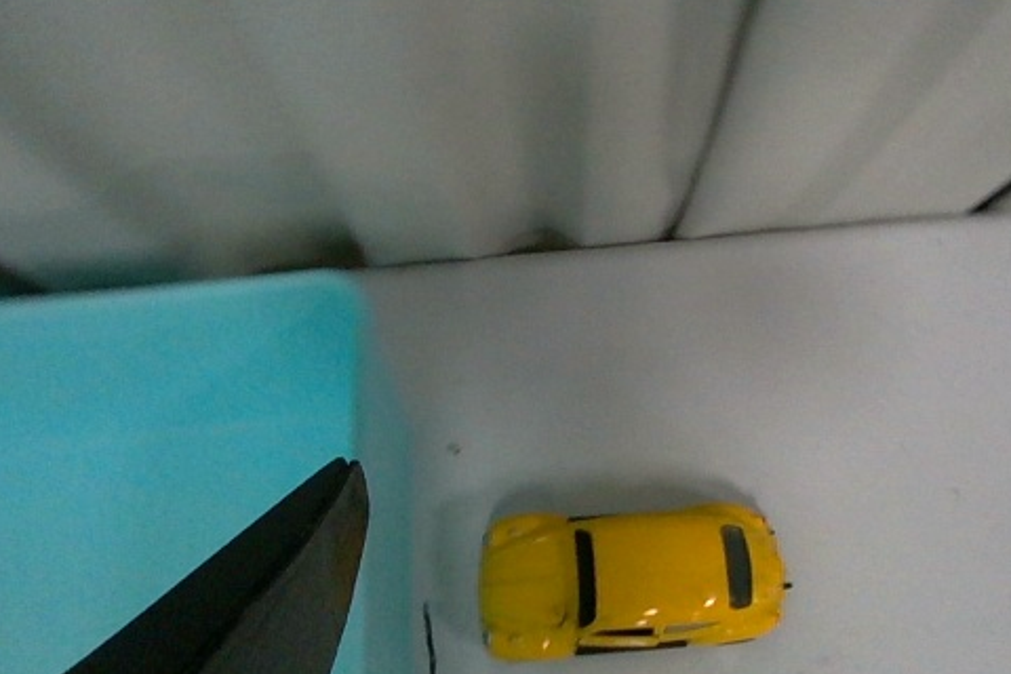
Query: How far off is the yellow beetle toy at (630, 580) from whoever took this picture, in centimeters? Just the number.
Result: 25.9
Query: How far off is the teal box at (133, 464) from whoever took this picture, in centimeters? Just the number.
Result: 30.2
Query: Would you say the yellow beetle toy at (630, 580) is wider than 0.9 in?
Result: Yes
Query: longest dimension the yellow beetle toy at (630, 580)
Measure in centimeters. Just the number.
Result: 10.1
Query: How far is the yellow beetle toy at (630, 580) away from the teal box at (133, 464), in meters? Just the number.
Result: 0.186
